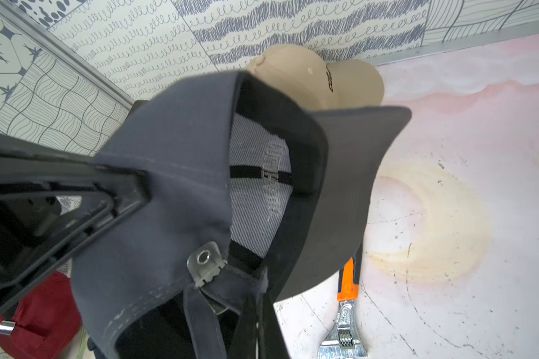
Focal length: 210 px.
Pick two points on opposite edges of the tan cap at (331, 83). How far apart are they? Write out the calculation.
Actual span: about 23.0 cm
Edge pixels: (248, 64), (383, 96)
Apparent span = sqrt((383 - 248)^2 + (96 - 64)^2) = 139 px
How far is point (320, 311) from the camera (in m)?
0.289
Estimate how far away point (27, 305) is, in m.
0.381
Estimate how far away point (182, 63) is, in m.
0.535
